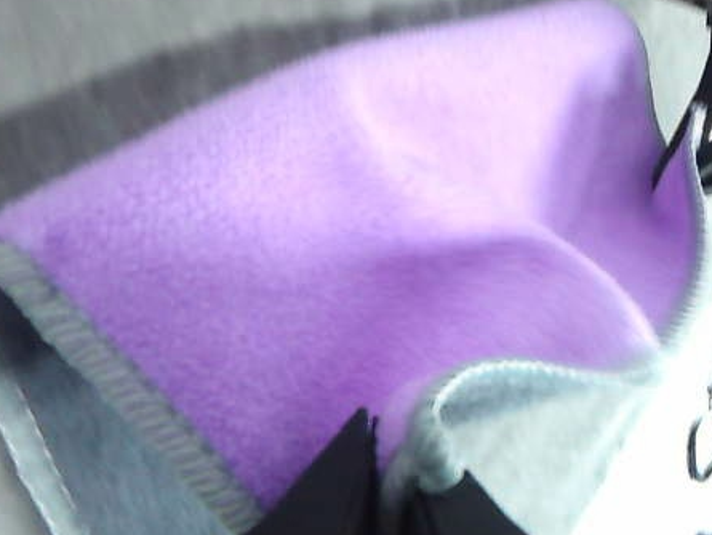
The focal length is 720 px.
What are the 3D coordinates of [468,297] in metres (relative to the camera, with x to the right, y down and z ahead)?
(0.028, 0.007, 0.178)

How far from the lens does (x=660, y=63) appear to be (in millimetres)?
358

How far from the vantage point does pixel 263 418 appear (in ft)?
0.45

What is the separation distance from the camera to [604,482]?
39.1 centimetres

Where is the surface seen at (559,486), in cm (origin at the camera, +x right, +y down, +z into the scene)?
(9.7, 10.4, 34.6)

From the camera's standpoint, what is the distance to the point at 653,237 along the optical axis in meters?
0.25

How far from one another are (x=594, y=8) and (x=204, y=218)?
19.5cm

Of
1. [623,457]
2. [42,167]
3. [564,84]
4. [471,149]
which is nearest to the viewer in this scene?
[42,167]

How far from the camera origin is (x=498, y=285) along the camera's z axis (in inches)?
7.16

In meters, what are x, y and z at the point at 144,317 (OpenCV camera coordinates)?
(-0.039, 0.009, 0.135)

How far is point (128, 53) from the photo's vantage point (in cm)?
14.4

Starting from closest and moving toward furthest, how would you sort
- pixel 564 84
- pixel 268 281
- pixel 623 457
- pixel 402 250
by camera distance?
pixel 268 281 < pixel 402 250 < pixel 564 84 < pixel 623 457

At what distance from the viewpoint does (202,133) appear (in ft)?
0.51

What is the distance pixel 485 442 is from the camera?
284 millimetres

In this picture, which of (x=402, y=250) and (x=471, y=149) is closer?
(x=402, y=250)

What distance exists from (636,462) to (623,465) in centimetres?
2.3

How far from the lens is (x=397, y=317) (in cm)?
16.9

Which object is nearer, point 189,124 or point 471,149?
point 189,124

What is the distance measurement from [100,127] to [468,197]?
104 millimetres

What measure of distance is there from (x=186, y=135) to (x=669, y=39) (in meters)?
0.30

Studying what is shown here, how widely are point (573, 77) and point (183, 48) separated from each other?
0.513 feet

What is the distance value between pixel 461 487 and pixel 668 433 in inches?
16.93

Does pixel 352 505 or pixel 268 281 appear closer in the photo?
pixel 352 505
